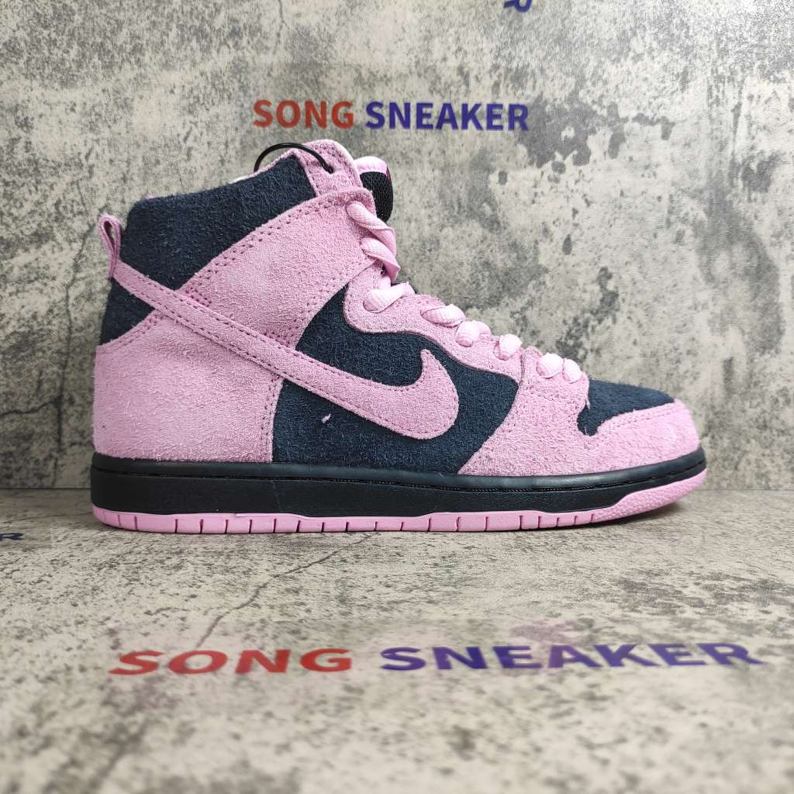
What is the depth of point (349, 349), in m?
0.316
